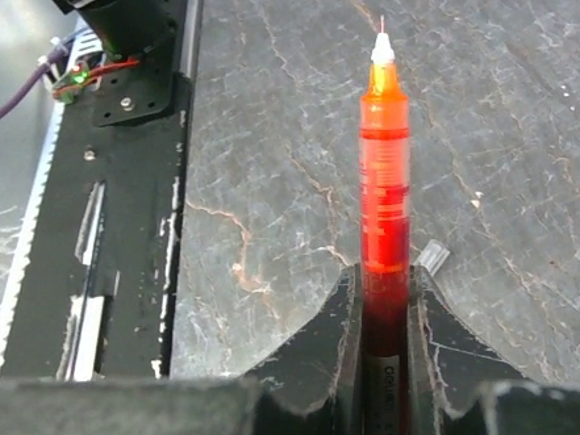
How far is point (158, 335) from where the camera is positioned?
0.390 m

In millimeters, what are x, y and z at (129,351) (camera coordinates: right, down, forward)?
(-101, 87, 392)

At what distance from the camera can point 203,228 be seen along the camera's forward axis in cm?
42.6

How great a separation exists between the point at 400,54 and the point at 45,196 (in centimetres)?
30.4

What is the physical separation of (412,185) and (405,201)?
0.283m

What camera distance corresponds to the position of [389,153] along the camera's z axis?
104mm

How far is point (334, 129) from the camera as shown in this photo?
0.433m

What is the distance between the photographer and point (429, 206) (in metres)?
0.371

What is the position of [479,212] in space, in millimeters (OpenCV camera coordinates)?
(123, -3, 356)

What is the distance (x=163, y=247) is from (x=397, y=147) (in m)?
0.342

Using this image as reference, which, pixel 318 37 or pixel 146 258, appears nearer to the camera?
pixel 146 258

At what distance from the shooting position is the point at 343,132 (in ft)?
1.408

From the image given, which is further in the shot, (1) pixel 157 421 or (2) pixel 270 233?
(2) pixel 270 233

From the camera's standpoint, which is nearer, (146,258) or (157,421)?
(157,421)

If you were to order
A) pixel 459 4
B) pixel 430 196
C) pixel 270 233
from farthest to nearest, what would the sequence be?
pixel 459 4
pixel 270 233
pixel 430 196

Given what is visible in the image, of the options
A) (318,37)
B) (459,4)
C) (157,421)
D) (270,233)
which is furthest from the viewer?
(318,37)

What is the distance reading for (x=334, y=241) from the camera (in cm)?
38.2

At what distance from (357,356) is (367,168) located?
0.037 m

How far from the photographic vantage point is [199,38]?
549mm

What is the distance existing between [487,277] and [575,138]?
4.72 inches

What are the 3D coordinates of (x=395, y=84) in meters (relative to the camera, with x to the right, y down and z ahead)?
(0.020, -0.025, 0.103)

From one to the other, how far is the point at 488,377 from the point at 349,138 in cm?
35.9

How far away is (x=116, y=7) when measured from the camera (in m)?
0.493
